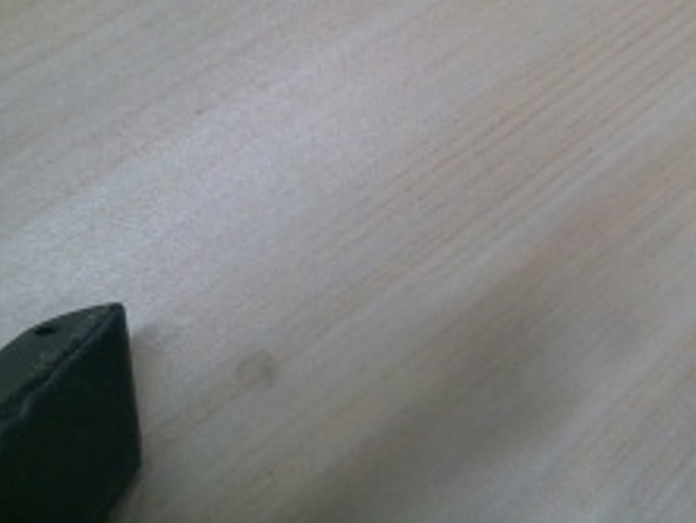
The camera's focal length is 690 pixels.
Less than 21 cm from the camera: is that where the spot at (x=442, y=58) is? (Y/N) Y
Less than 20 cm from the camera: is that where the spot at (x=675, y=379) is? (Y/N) Y
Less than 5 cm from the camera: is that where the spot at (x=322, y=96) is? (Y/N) N
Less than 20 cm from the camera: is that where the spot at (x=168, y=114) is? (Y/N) Y
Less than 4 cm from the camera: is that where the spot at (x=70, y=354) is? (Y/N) N
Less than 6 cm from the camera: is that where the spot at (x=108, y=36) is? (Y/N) N
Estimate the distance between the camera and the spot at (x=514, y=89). roughly 12.9 cm
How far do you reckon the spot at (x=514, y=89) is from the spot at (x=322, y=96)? roughly 3.7 cm
